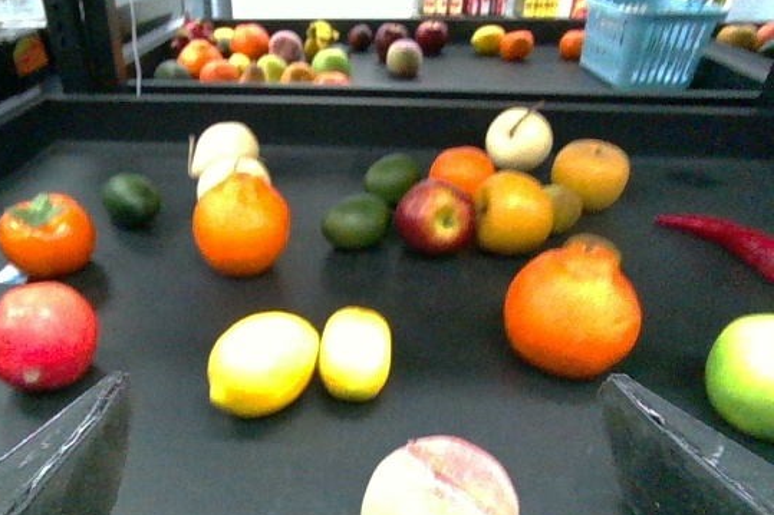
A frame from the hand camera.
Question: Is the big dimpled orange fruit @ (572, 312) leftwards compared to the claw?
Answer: No

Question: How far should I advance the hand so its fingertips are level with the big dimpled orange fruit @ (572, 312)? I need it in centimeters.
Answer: That'd be 27.5 cm.

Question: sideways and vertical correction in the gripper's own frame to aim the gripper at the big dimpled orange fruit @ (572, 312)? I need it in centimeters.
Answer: It's 18.3 cm to the right and 17.2 cm down.

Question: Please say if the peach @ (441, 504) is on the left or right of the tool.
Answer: From what I can see, right.

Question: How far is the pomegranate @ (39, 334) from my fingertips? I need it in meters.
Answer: Something like 0.377 m.

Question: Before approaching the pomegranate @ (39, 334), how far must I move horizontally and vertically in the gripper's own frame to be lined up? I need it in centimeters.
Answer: The sideways and vertical offset from the gripper's axis to the pomegranate @ (39, 334) is 20.9 cm to the left and 18.1 cm down.

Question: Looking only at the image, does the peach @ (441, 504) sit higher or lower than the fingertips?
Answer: The peach @ (441, 504) is lower in the image.

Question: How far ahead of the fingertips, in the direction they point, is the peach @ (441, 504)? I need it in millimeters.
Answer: Close to 109 mm.

